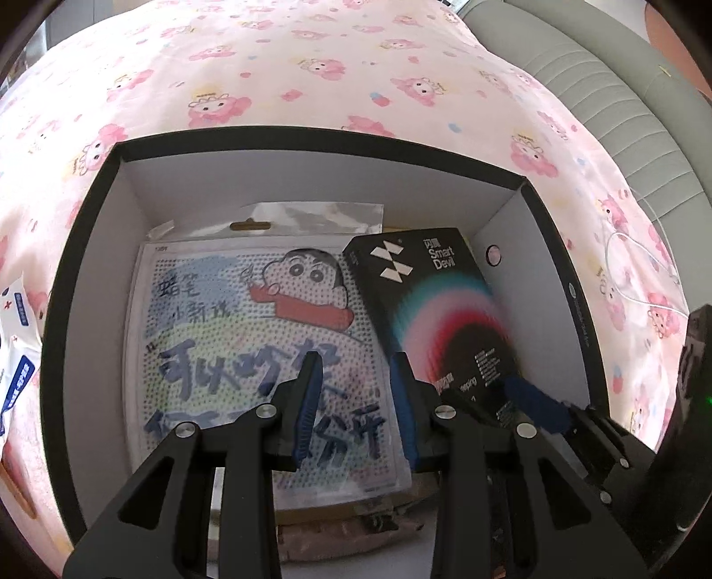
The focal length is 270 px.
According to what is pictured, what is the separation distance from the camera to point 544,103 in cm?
38.3

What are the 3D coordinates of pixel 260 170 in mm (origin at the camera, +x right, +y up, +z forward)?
(-57, 73, 147)

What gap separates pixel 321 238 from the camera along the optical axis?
0.178 meters

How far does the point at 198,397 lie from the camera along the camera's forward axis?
0.407ft

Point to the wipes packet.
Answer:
(18,356)

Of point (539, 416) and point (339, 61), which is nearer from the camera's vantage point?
point (539, 416)

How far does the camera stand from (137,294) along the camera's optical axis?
0.135 meters

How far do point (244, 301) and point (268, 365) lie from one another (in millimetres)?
40

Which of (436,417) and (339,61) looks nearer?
(436,417)

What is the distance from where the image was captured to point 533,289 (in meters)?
0.185

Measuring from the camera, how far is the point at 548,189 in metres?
0.269

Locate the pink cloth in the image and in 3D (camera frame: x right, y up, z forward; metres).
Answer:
[312, 67], at (-0.066, 0.345, 0.316)

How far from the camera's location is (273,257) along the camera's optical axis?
0.164 metres

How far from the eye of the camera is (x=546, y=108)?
1.242 feet

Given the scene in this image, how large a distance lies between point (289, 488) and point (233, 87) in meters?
0.414

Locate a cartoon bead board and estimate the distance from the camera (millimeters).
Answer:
(249, 352), 140 millimeters

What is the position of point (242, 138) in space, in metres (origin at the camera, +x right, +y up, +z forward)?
(-0.062, 0.084, 0.125)

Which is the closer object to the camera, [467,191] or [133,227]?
[133,227]

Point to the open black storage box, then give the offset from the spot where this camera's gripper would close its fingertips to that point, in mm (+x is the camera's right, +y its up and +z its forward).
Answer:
(312, 147), offset (-24, 116, 10)

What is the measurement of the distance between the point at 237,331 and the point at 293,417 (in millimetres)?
83

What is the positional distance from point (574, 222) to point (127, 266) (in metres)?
0.452
